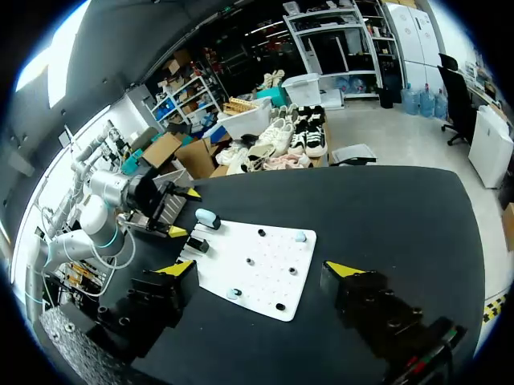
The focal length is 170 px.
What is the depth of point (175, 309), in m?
0.065
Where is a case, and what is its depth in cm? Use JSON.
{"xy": [207, 217], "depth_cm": 34.1}
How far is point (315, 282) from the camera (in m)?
0.228
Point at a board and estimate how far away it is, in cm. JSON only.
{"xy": [265, 265], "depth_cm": 27.3}
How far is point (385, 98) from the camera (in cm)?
169.6
